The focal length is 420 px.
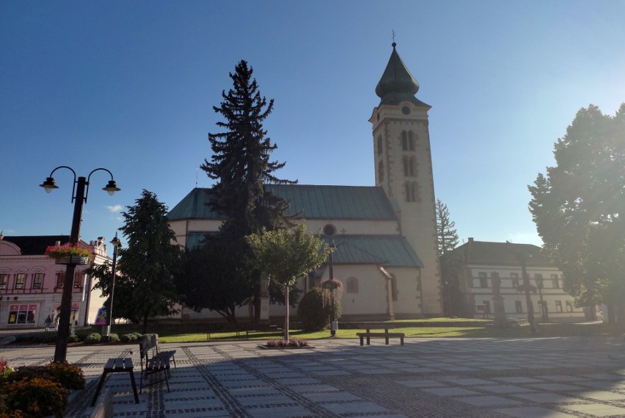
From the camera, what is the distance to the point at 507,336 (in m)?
27.1

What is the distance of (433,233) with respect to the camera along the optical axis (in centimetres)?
4550

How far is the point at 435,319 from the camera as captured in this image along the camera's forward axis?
3766cm

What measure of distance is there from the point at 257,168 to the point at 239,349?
17.5m

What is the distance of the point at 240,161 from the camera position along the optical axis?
33.2 m

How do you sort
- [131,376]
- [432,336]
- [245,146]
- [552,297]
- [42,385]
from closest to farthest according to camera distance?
[42,385]
[131,376]
[432,336]
[245,146]
[552,297]

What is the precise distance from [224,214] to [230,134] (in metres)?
6.54

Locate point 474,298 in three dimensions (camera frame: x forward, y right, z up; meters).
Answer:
(58.16, 22.75, -12.53)

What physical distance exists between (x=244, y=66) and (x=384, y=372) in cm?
3007

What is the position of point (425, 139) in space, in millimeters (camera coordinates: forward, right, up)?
(47469, 12871, 7882)

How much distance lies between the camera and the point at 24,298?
48969 mm

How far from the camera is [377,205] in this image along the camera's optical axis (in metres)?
46.2

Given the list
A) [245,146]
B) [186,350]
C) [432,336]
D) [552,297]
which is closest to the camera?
[186,350]

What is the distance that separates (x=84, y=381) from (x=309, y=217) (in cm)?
3499

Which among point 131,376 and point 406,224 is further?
point 406,224

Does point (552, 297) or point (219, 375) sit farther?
point (552, 297)

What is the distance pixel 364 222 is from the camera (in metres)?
44.5

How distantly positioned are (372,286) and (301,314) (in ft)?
33.4

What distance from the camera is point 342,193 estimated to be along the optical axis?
4756cm

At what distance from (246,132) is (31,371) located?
27114mm

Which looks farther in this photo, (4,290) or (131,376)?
(4,290)

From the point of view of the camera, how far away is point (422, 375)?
36.7 ft

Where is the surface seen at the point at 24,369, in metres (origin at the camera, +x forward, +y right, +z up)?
(8.02, -5.56, -3.09)
